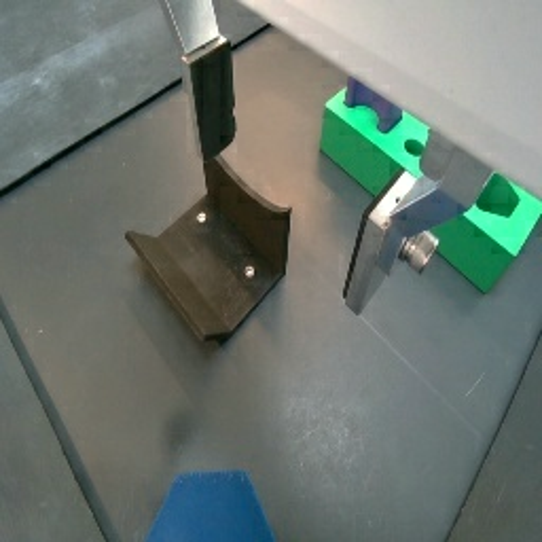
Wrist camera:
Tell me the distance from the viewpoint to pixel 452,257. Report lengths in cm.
Approximately 34.6 cm.
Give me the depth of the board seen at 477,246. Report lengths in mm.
I'd say 319 mm.
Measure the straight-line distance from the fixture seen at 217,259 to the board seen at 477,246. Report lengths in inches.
About 10.1 in, straight-line.
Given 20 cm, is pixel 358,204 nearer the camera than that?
No.
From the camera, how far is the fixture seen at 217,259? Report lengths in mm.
Around 343 mm.
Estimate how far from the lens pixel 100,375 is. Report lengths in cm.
The depth is 29.6 cm.
